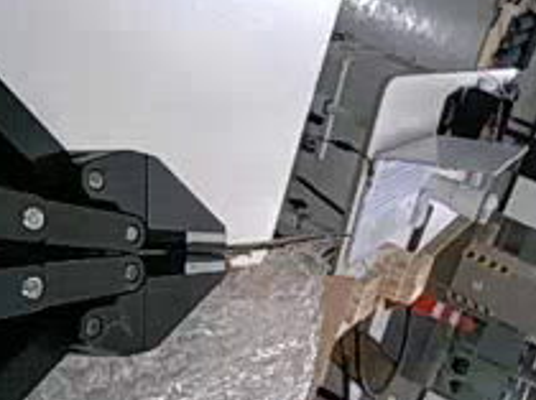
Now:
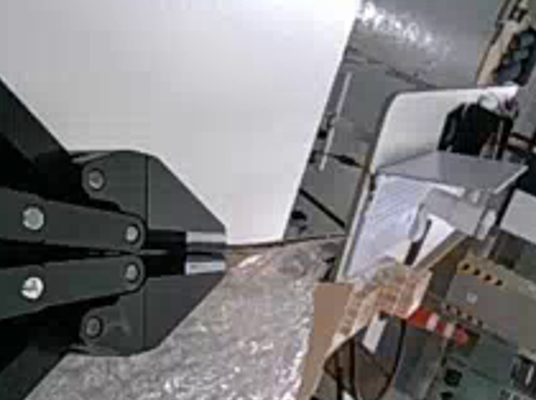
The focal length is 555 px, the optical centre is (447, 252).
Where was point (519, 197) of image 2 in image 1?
[522, 183]
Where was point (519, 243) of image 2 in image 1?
[523, 229]
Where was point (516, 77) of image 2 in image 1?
[516, 61]
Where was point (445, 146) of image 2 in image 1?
[444, 130]
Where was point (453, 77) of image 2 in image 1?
[452, 62]
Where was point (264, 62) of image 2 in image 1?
[249, 37]
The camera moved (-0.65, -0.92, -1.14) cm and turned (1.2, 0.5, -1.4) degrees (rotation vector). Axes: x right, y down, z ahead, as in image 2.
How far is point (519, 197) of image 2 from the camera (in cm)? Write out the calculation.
Match in image 1: (522, 183)
Lens distortion: small
Without the rotation = (522, 183) rotated by (-1.2, -0.5, 1.4) degrees = (518, 197)
Parallax in x = 518 - 519 = -1 px, too small to triangulate
Depth ~ 1117.6 cm
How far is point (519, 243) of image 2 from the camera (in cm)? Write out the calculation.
Match in image 1: (523, 229)
Lens distortion: small
Without the rotation = (523, 229) rotated by (-1.2, -0.5, 1.4) degrees = (518, 242)
Parallax in x = 518 - 519 = -1 px, too small to triangulate
Depth ~ 1141.9 cm
